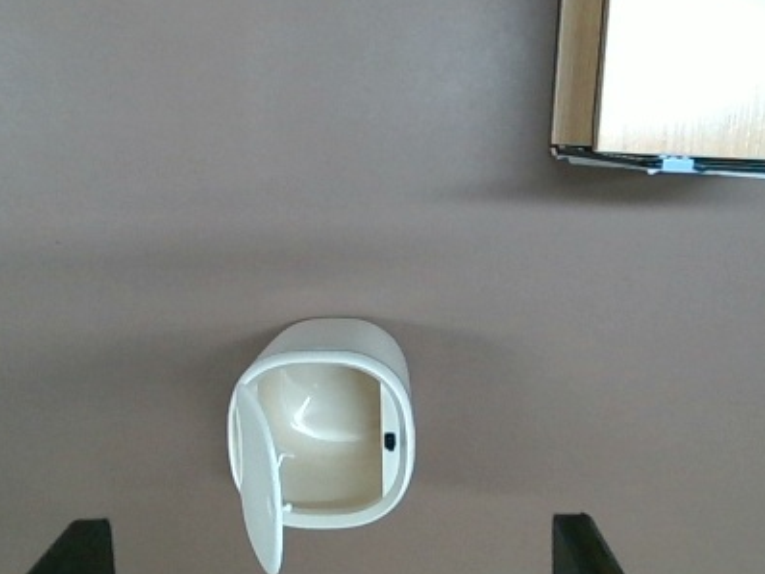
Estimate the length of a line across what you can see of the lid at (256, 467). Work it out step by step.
Physical size ≈ 12.4 cm
Edges: (248, 387), (268, 573)
Size in the image = √((268 - 248)² + (573 - 387)²) = 187 px
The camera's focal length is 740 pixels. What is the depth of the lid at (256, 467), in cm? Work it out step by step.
Depth = focal length · physical size / size in the image = 740 · 12.4 / 187 = 49.1 cm
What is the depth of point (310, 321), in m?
0.627
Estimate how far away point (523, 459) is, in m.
0.651
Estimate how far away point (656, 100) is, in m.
0.456
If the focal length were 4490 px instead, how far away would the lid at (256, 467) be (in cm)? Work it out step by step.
Depth = focal length · physical size / size in the image = 4490 · 12.4 / 187 = 297.7 cm
